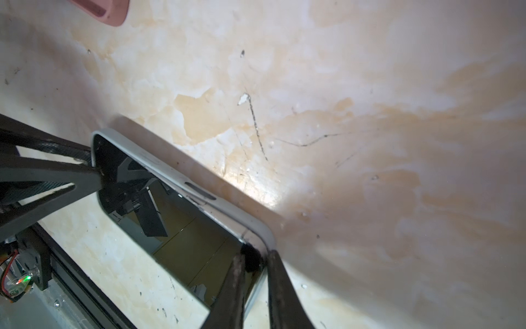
Operator: Does the light grey phone case @ <199, 196> lie left or right of the jaws?
Robot: left
Operator: In the gripper frame, how far must I translate up or down so I'm aligned with the light grey phone case @ <199, 196> (millimeters)?
Robot: 20 mm up
